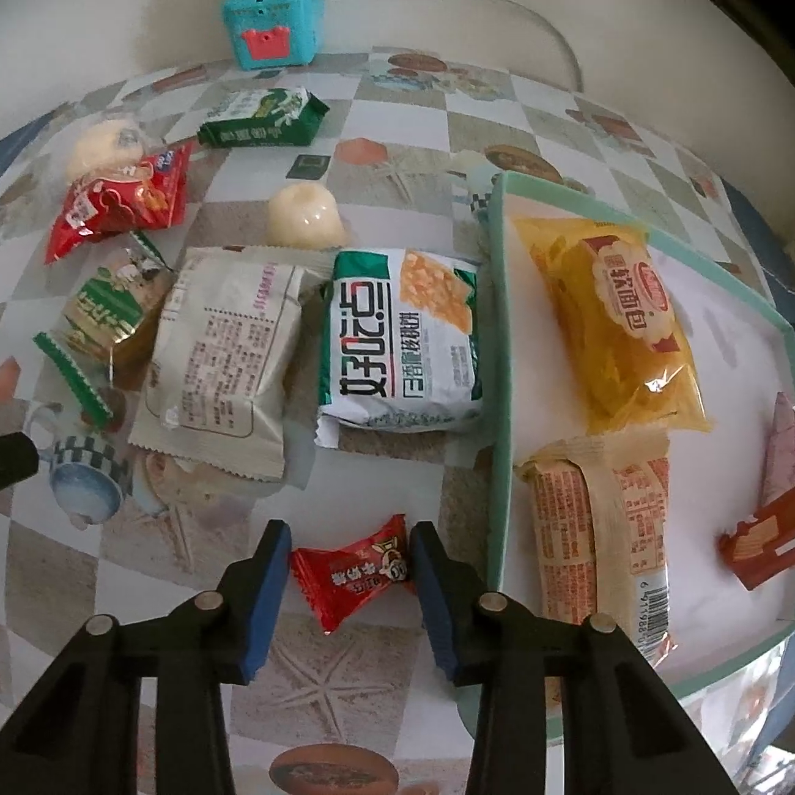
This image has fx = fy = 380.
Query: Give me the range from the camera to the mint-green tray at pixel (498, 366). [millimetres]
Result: 118 millimetres
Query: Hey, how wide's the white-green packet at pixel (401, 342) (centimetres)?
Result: 5.1 centimetres
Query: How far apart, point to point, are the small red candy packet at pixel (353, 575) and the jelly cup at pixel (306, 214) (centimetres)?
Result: 12.6 centimetres
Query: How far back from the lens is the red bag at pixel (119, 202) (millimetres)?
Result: 130 millimetres
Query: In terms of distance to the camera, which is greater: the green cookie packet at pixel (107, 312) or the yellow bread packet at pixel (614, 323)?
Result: The green cookie packet
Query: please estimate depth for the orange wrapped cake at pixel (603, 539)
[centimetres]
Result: 9.1 centimetres
